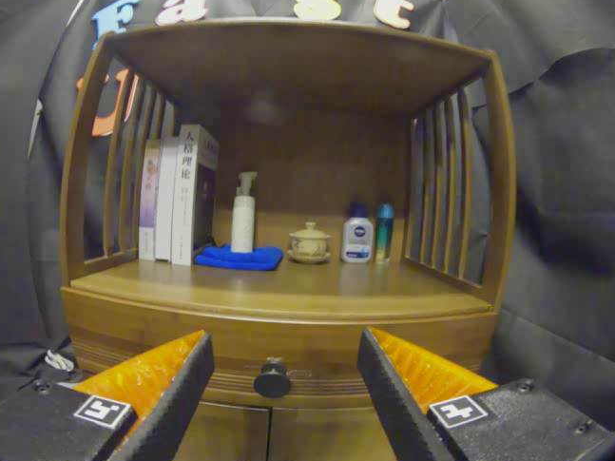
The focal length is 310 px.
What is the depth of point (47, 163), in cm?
84.3
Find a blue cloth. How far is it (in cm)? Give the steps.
Position in the image: (258, 259)
Edge pixels: (196, 257), (280, 258)
Span in the image = √((280 - 196)² + (258 - 257)²) = 84 px
Actual span ≈ 14.9 cm
Distance from the camera = focal length · actual span / span in the image = 310 · 14.9 / 84 = 55.0 cm
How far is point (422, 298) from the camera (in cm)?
36.0
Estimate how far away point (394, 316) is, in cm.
30.8
